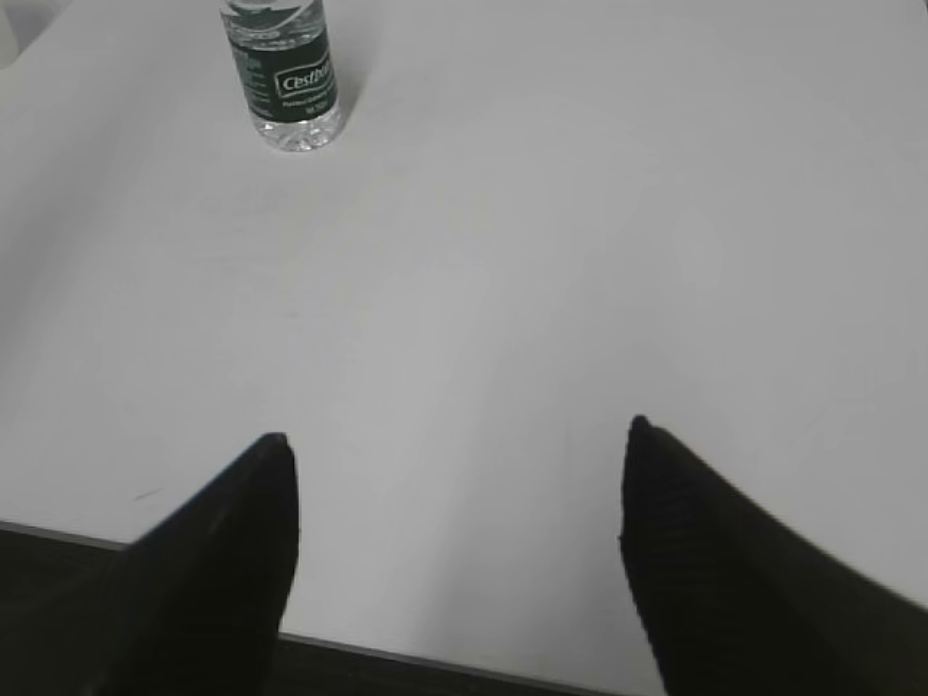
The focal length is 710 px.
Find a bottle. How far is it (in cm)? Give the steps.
Pixel: (286, 80)
Opposite edges: (241, 81), (332, 62)
Size in pixels = sqrt((332 - 241)^2 + (81 - 62)^2) = 93 px
Actual size: about 5.8 cm
Distance from the camera = focal length * actual size / size in pixels = 710 * 5.8 / 93 = 44.3 cm
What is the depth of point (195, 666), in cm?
7.7
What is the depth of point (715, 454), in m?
0.36
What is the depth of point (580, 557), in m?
0.33
